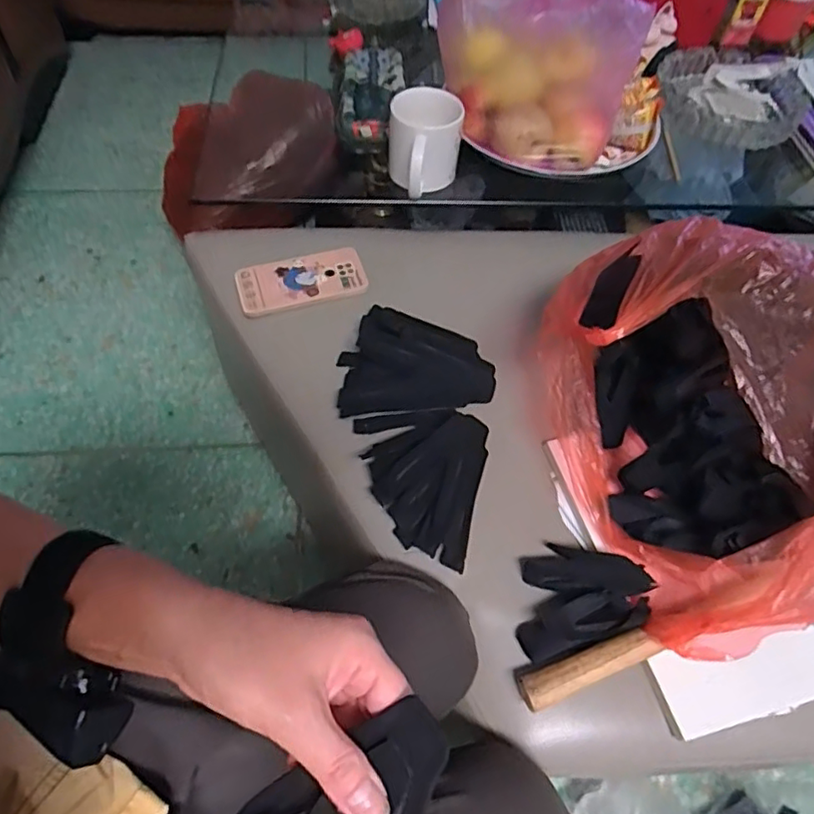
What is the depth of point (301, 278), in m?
0.714
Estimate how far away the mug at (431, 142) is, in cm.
73.1
